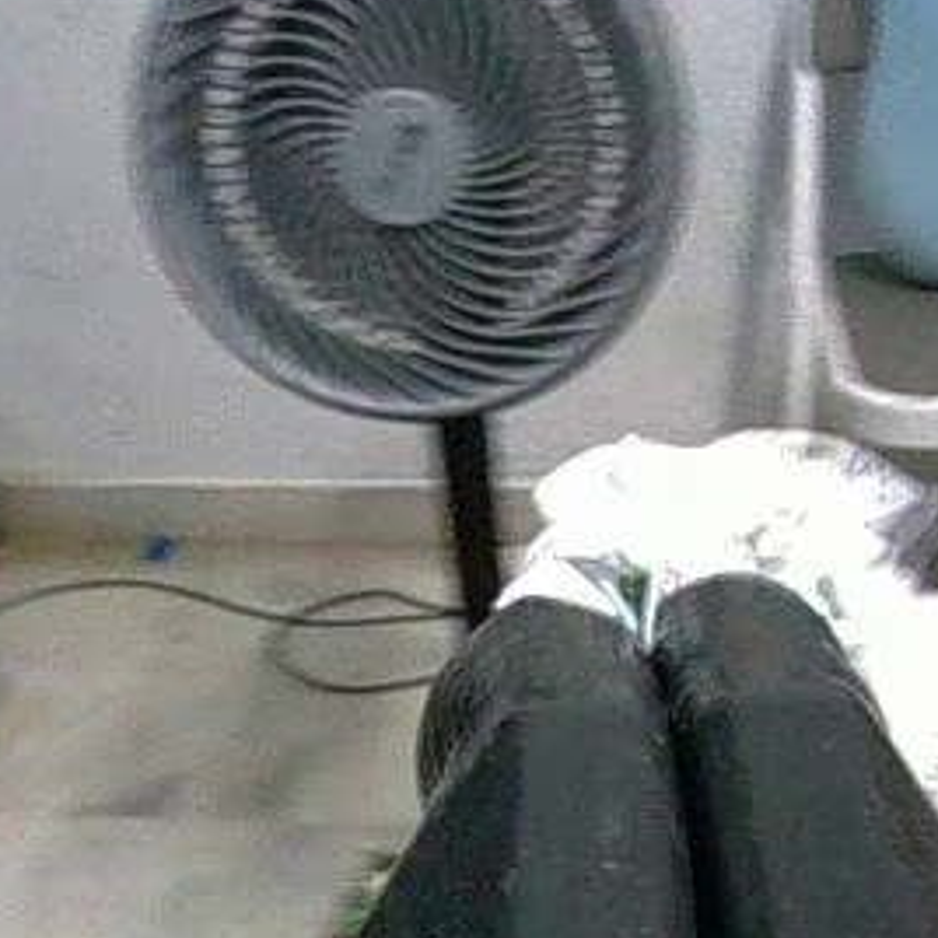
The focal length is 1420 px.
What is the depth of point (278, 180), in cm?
64.6
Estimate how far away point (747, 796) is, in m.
0.069
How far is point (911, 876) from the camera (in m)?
0.065
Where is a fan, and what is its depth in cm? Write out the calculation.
Location: (414, 113)
Opposite edges: (247, 359), (649, 1)
Size in pixels = sqrt((649 - 247)**2 + (359 - 1)**2) = 538 px
Physical size ~ 24.3 cm
Depth = focal length * physical size / size in pixels = 1420 * 24.3 / 538 = 64.1 cm
